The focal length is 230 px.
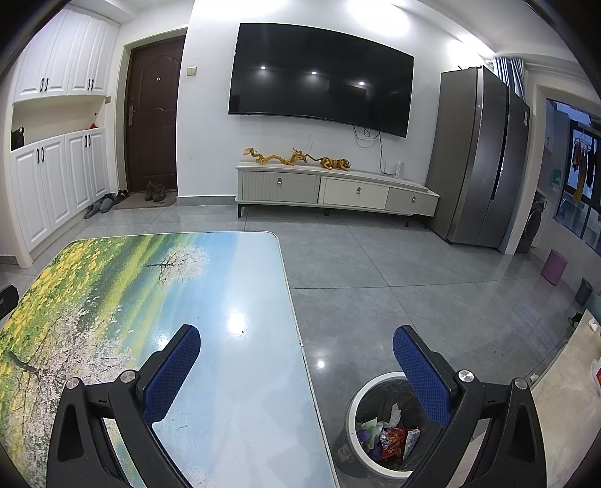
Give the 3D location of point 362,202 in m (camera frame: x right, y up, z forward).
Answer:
(0.540, 0.492, 1.825)

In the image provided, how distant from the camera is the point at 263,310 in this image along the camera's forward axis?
309 millimetres

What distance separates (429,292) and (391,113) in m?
1.552

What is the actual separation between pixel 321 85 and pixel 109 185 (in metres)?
2.550

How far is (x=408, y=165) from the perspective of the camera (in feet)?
6.384

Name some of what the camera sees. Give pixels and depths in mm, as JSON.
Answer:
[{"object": "round trash bin", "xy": [351, 417], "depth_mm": 353}, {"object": "floor", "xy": [413, 285], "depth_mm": 1206}]

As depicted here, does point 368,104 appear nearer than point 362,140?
Yes

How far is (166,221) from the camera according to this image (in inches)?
64.52

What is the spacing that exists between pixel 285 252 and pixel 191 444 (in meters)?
1.261

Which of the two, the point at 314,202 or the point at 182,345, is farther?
the point at 314,202

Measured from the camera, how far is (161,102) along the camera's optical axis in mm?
1800

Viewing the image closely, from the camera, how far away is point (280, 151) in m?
1.788

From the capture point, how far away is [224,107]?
59.95 inches

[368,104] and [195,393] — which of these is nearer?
[195,393]

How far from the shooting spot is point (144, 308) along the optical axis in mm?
276

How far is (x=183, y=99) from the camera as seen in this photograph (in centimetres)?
142.9

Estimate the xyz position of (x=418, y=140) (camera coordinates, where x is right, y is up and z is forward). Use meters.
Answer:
(1.185, 1.185, 1.816)

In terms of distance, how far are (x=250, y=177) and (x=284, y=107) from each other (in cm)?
65.3
